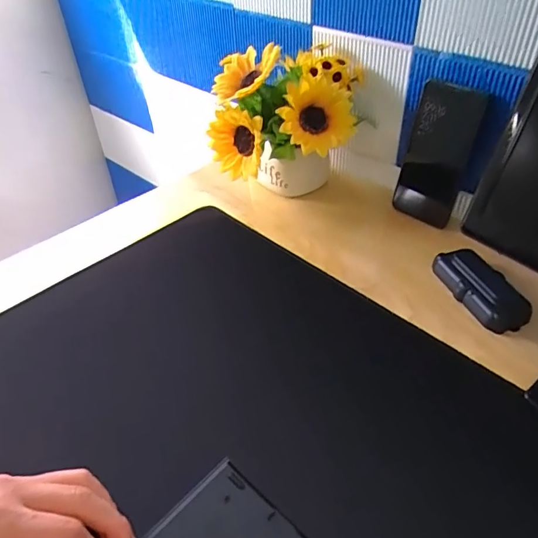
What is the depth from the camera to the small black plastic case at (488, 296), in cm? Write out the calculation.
Edges: (439, 253), (518, 330)
Real size across the line of sight ≈ 11.5 cm
Size in the image = √((518 − 439)² + (330 − 253)²) = 110 px
Focal length ≈ 470 px
Distance = focal length × real size ÷ size in the image = 470 × 11.5 ÷ 110 = 49.1 cm
